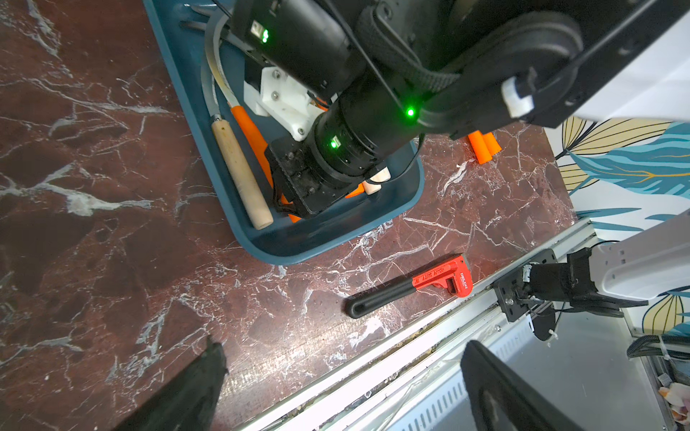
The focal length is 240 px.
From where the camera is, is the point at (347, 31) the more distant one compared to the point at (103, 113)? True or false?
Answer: false
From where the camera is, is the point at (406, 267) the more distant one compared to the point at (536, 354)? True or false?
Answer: false
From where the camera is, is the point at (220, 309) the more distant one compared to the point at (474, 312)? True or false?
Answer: false
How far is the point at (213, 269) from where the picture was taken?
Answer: Roughly 0.269 metres.
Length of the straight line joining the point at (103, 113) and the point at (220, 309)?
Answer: approx 0.233 metres
